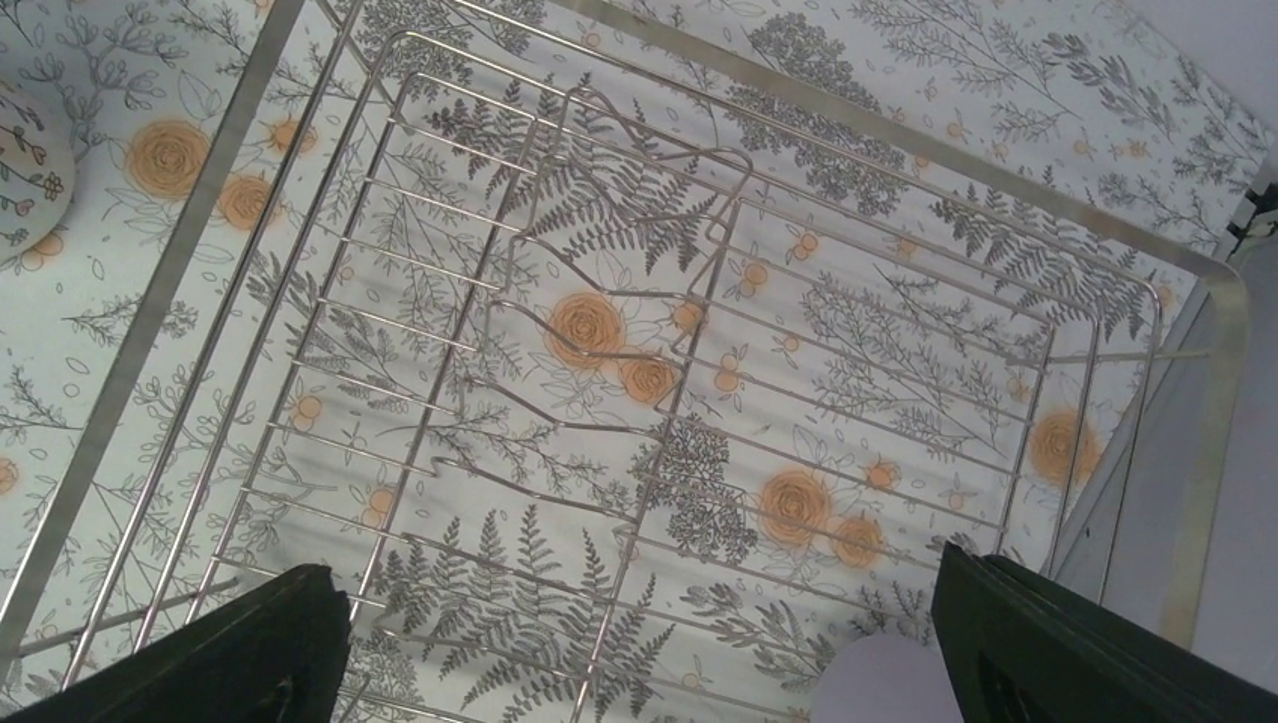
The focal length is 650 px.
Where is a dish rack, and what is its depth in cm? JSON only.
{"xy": [760, 383], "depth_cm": 35.1}
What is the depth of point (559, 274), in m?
0.337
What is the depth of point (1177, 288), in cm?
40.5
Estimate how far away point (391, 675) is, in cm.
30.7
